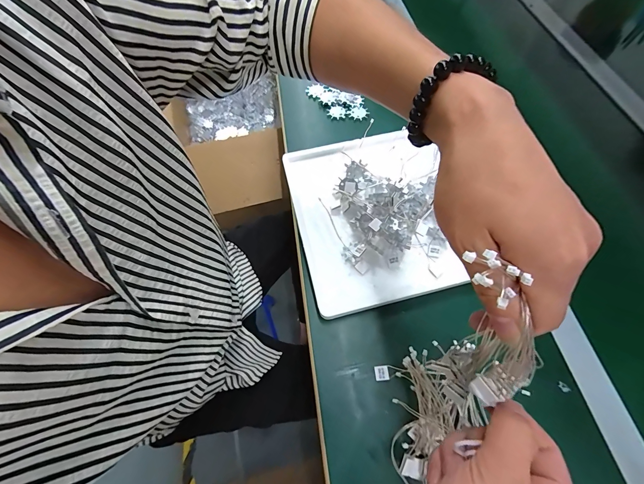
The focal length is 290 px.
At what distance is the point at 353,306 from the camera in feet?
1.170

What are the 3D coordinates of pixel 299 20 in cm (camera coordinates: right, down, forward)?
(-1.9, -18.7, 24.2)

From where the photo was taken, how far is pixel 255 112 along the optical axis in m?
1.050

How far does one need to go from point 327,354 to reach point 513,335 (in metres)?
0.237

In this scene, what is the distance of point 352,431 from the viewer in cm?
31.7

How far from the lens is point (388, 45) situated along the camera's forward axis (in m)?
0.197

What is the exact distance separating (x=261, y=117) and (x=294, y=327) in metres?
0.778

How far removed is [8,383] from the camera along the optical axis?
0.512 ft

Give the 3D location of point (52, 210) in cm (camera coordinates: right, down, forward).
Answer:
(-15.5, -1.8, 16.5)

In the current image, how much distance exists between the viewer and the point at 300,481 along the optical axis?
0.814 metres

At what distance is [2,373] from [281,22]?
1.016 ft

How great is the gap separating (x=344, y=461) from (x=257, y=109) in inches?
41.97

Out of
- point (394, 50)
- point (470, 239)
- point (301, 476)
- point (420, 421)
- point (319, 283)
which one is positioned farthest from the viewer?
point (301, 476)

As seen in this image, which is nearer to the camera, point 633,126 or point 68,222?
point 68,222

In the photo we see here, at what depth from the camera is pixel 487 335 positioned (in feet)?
0.601

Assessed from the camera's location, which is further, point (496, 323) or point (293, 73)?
point (293, 73)

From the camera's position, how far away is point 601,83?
597 mm

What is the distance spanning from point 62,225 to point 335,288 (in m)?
0.274

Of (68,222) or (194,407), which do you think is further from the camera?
(194,407)

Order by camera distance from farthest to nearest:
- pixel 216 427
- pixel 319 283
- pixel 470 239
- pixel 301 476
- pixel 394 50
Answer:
1. pixel 301 476
2. pixel 216 427
3. pixel 319 283
4. pixel 394 50
5. pixel 470 239

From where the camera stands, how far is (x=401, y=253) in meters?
0.377

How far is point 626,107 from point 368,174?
21.84 inches

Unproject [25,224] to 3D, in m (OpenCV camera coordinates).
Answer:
(-0.163, -0.009, 0.158)
